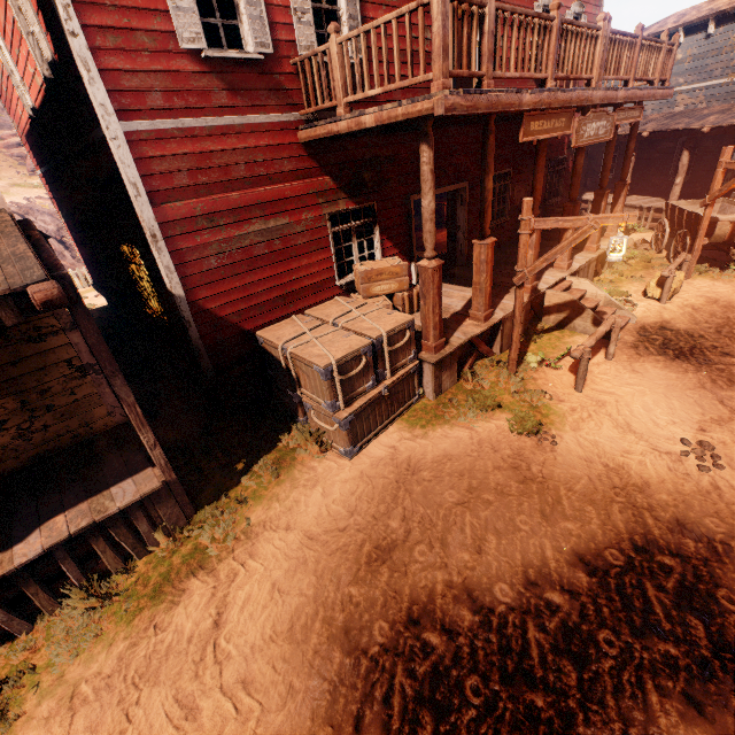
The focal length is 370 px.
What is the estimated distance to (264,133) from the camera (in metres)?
6.29

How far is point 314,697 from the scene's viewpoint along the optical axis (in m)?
3.48

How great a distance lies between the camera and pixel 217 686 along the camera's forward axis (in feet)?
11.9

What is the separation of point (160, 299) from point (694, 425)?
31.3 ft

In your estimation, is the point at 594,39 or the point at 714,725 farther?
the point at 594,39

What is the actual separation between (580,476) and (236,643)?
4888mm

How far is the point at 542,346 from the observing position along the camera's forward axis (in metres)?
8.54

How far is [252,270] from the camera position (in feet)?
22.5

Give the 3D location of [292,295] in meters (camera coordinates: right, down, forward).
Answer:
(-1.56, -1.49, 7.61)

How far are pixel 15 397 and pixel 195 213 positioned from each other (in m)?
3.66

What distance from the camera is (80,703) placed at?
12.0ft

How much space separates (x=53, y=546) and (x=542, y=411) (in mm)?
7197

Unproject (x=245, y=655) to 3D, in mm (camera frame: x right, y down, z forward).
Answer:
(-1282, 3015, 3852)

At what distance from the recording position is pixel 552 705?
3.24 meters

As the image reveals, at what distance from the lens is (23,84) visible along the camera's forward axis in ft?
25.4

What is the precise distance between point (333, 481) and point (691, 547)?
454 cm

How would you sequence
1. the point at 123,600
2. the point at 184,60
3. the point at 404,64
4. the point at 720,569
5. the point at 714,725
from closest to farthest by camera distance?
the point at 714,725
the point at 720,569
the point at 123,600
the point at 184,60
the point at 404,64

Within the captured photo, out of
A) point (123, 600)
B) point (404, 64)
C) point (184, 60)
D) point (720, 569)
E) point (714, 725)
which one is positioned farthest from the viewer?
point (404, 64)

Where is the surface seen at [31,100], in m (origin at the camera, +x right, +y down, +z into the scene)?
(-7.21, -5.73, 7.89)

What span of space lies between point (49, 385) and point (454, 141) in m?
10.0

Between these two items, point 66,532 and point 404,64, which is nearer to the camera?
point 66,532

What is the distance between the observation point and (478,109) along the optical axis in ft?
16.1
